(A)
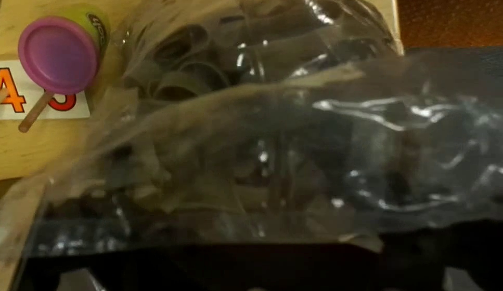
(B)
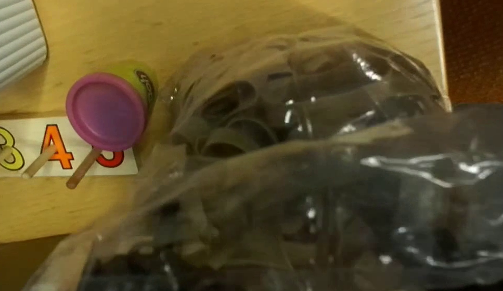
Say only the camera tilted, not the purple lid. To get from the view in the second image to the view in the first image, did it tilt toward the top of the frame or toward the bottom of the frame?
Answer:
toward the bottom of the frame
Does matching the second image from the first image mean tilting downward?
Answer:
no
